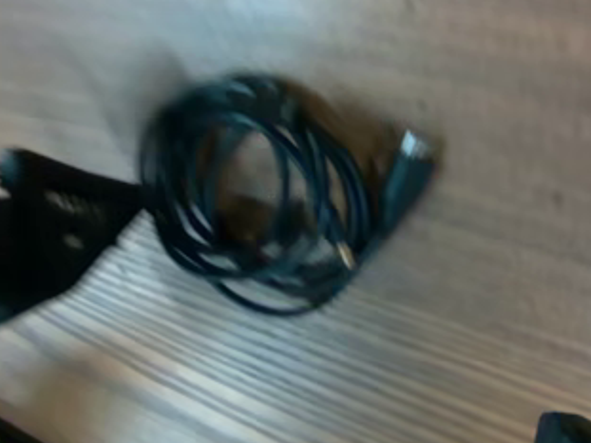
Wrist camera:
Operator: How far away does the point at <481, 92> sit from the point where this was shot?
Robot: 27.3 centimeters
Operator: What's the camera's distance to the point at <363, 92>?
Robot: 29.5 centimeters
Operator: Which is closer: the point at <322, 386>, the point at <458, 63>?
Robot: the point at <458, 63>
